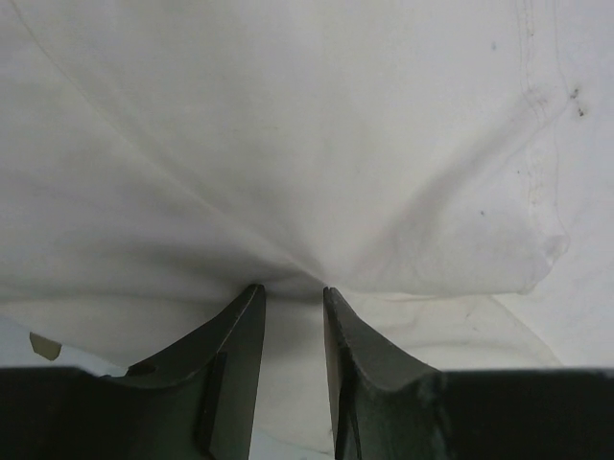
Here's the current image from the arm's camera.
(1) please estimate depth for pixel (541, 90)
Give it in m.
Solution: Relative to the camera, pixel (541, 90) sits at a depth of 0.172 m.
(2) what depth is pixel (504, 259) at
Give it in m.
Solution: The z-distance from the camera to pixel (504, 259) is 0.189 m.
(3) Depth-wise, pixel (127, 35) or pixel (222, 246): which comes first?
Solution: Of pixel (127, 35) and pixel (222, 246), the shallower in depth is pixel (127, 35).
